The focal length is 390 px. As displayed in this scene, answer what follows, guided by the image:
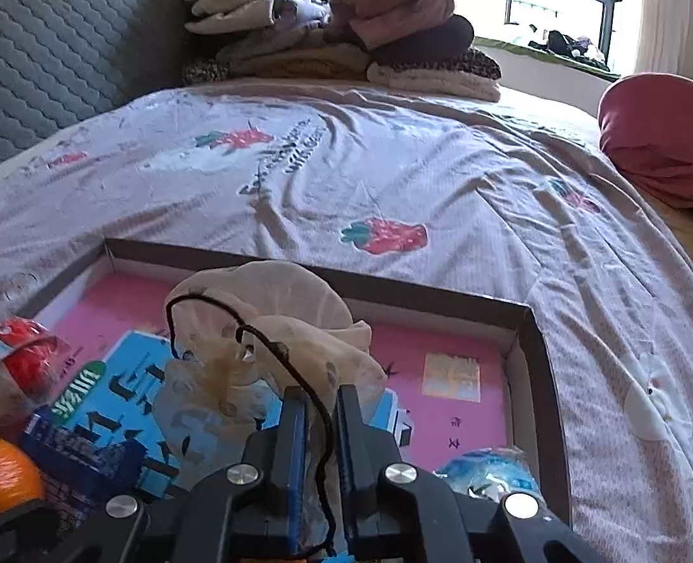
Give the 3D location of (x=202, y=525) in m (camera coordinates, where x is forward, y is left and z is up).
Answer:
(0.058, 0.026, -0.044)

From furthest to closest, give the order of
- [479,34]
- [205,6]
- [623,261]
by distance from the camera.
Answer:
1. [479,34]
2. [205,6]
3. [623,261]

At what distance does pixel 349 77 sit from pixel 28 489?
3.809 ft

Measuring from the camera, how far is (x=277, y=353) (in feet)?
0.379

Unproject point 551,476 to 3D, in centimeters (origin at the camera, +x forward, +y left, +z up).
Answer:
(13.1, -8.6, -7.9)

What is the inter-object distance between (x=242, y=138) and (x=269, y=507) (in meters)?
0.506

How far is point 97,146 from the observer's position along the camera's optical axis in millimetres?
495

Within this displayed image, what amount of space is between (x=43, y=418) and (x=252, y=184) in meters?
0.306

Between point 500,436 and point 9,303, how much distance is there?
1.130ft

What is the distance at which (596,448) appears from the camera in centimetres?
16.4

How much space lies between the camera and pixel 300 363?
0.114m

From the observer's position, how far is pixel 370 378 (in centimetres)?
12.1

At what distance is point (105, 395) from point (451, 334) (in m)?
0.200

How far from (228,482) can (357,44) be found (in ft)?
3.932

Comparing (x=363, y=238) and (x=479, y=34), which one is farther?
(x=479, y=34)

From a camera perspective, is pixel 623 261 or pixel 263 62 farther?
pixel 263 62

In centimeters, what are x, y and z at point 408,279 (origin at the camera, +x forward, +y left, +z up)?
(28.3, -4.5, 0.2)

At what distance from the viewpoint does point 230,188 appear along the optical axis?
37.7cm

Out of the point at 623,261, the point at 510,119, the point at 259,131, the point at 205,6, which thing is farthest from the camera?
the point at 205,6

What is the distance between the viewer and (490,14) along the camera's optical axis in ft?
8.076

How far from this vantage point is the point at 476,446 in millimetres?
166

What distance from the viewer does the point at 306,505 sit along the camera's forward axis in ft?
0.337

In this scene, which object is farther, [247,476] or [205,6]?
[205,6]
